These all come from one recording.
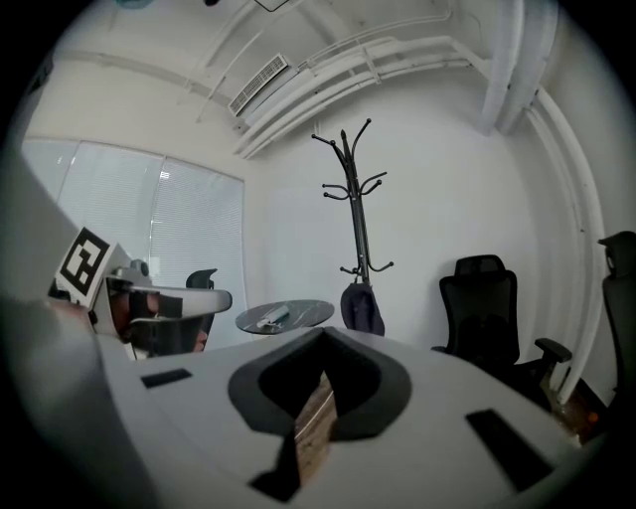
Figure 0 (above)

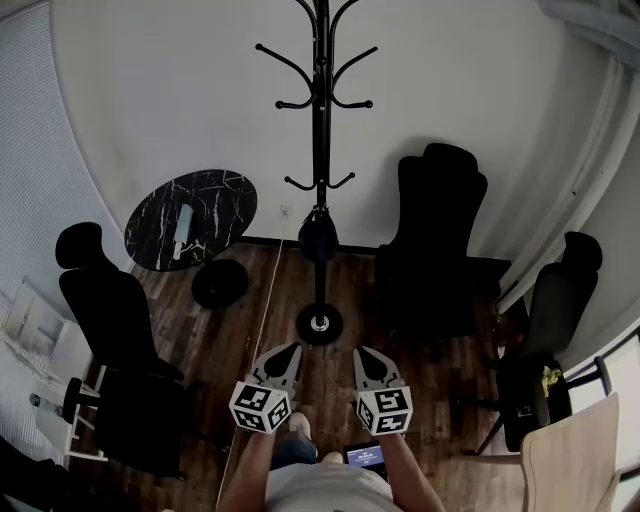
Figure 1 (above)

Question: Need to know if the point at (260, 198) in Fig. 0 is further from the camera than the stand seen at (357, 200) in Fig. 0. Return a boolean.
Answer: true

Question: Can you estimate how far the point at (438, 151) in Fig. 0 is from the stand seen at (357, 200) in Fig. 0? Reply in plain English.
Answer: Approximately 1.042 m.

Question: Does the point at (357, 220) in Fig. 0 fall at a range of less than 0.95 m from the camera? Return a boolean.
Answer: true

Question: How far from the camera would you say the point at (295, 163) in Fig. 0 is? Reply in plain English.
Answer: Somewhere near 1.769 m.

